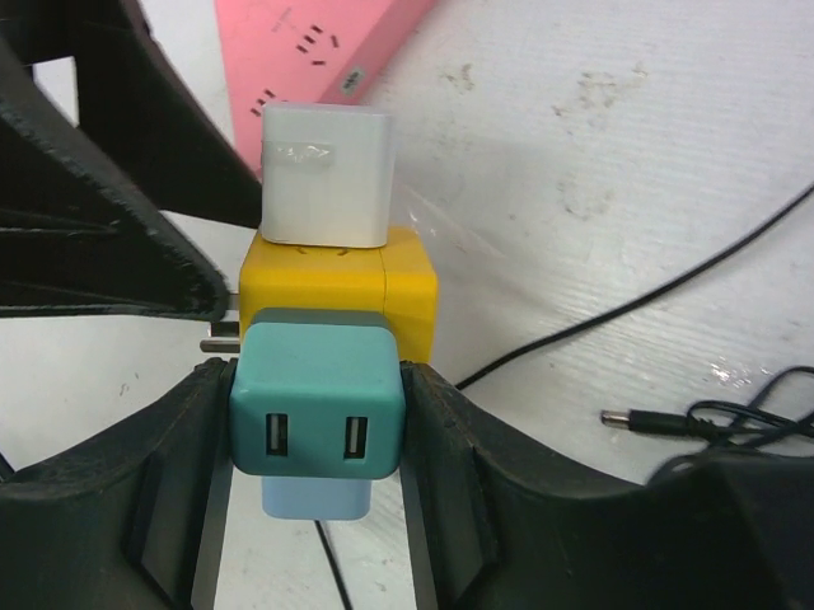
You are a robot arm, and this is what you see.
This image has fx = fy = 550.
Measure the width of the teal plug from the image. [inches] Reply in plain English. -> Maybe 1.5 inches.
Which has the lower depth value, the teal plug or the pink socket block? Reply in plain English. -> The nearer one is the teal plug.
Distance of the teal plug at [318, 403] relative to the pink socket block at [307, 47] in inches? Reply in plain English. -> Best guess: 9.3 inches.
